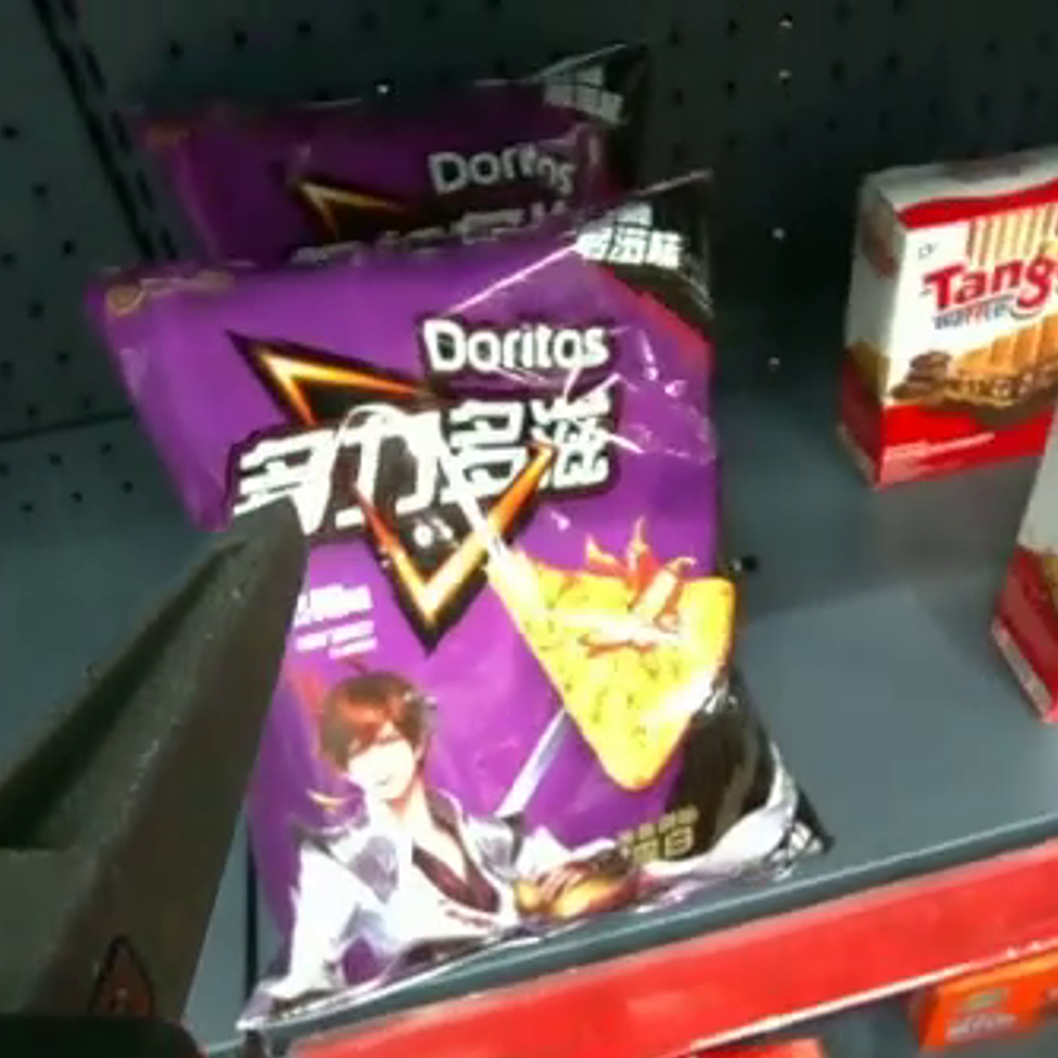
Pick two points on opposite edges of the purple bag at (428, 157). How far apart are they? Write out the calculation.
True span ≈ 18.1 cm
Edge pixels: (175, 195), (635, 126)
Apparent span = √((635 - 175)² + (195 - 126)²) = 465 px
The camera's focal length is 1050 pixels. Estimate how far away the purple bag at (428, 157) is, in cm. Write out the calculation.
Depth = focal length · true span / apparent span = 1050 · 18.1 / 465 = 40.9 cm
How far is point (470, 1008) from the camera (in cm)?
34.6
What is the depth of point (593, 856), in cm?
32.7
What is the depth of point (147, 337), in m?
0.32
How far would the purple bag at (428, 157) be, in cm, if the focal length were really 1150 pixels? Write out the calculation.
Depth = focal length · true span / apparent span = 1150 · 18.1 / 465 = 44.8 cm
